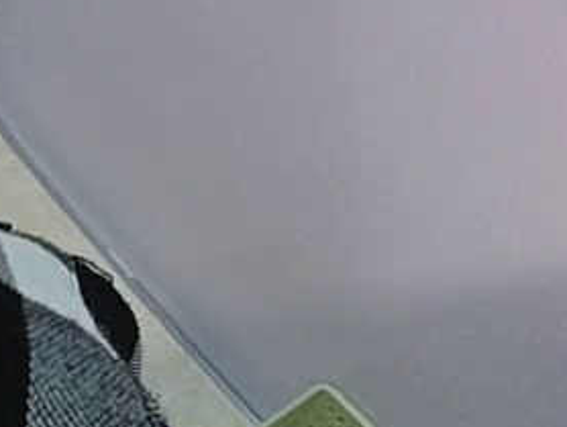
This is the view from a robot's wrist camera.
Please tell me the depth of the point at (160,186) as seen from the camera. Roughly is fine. The camera is 29 inches from the point at (160,186).
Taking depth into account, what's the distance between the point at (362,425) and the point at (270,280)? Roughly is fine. About 6 inches.
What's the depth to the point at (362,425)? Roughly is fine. I'd estimate 25 inches.
